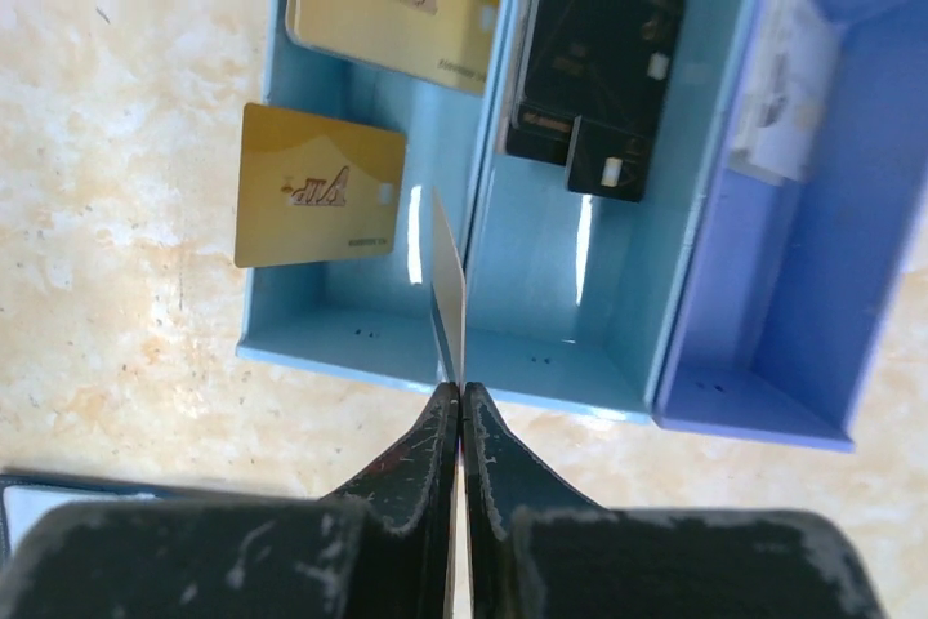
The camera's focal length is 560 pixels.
<question>What would you say the width of the gold card seen at (319, 177) is? In mm, please. Digits only.</question>
<answer>53</answer>
<question>Between the gold card seen at (319, 177) and the black card seen at (607, 151), what's the distance? In mm, please. Digits only.</question>
<answer>113</answer>
<question>From where this photo was taken, how far away is the black card seen at (607, 151)? In mm, please. Digits only.</question>
<answer>223</answer>
